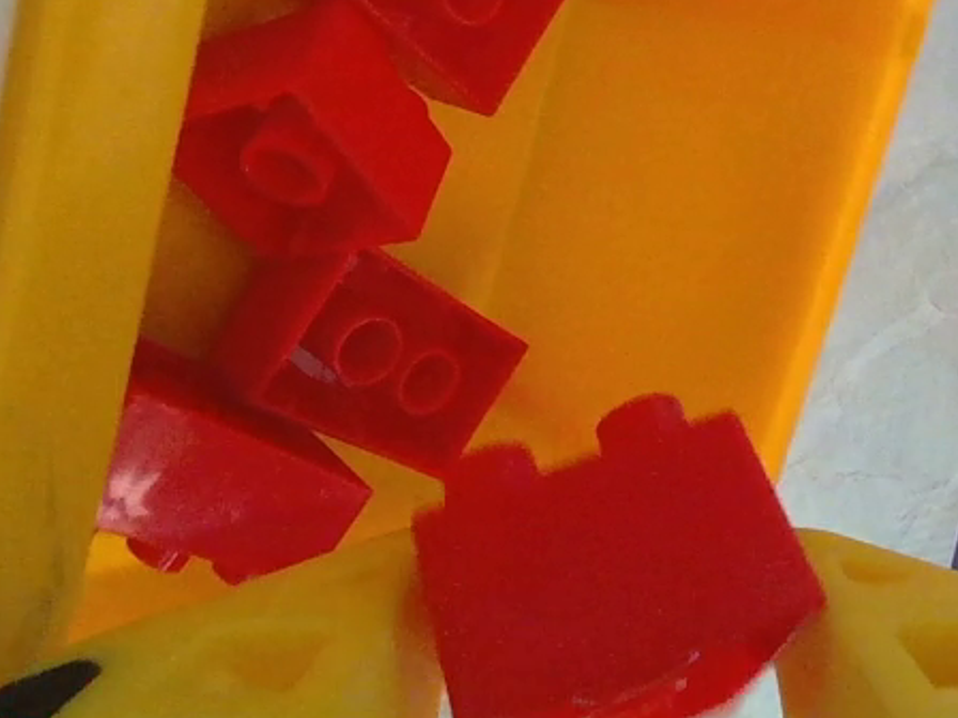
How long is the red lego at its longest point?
3.2 cm
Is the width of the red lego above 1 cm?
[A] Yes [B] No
A
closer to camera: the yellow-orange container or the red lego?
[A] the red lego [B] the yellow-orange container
A
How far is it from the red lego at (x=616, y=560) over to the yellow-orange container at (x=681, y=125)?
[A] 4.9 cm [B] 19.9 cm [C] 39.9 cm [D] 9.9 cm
D
